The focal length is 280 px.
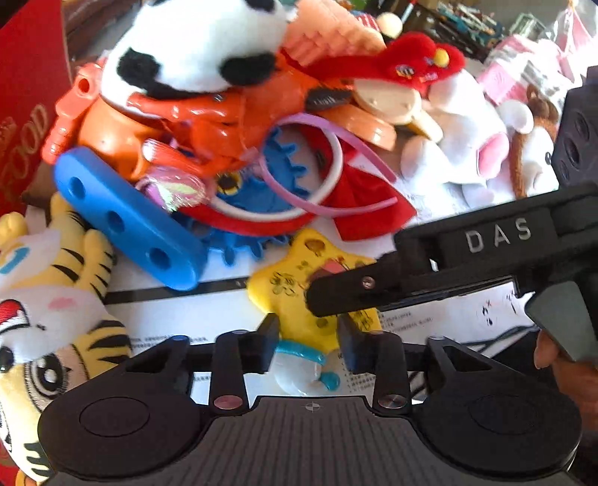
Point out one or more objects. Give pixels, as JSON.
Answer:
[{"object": "yellow striped plush tiger", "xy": [49, 299]}]

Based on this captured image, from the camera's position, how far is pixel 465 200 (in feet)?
0.97

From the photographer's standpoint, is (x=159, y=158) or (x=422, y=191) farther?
(x=422, y=191)

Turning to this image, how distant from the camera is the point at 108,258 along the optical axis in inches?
5.40

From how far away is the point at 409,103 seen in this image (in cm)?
20.3

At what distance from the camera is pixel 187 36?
2.88 inches

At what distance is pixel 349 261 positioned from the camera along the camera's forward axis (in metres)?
0.18

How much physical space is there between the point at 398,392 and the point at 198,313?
0.14 meters

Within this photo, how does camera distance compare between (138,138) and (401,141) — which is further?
(401,141)

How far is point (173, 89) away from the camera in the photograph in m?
0.11

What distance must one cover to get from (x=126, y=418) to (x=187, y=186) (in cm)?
13.3

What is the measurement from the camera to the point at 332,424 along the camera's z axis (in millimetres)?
54

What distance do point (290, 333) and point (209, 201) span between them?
3.79 inches

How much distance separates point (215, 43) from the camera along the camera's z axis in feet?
0.26

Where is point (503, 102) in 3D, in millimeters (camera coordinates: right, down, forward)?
(207, -163, 211)

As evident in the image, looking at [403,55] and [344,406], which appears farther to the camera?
[403,55]

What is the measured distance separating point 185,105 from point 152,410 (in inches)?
5.44

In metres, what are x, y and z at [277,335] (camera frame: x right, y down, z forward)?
(-0.016, 0.039, 0.131)
